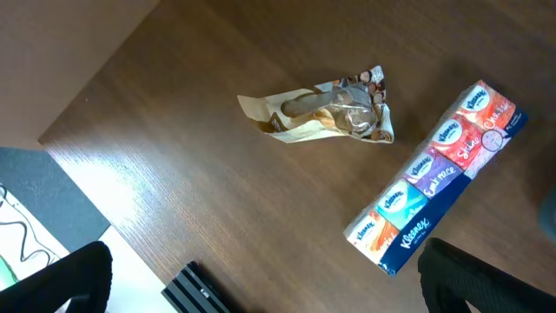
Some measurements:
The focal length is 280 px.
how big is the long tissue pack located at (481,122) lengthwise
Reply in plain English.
The estimate for the length of the long tissue pack located at (481,122) is 26.2 cm.
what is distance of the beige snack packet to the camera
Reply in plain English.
From the lens, the beige snack packet is about 38.3 cm away.
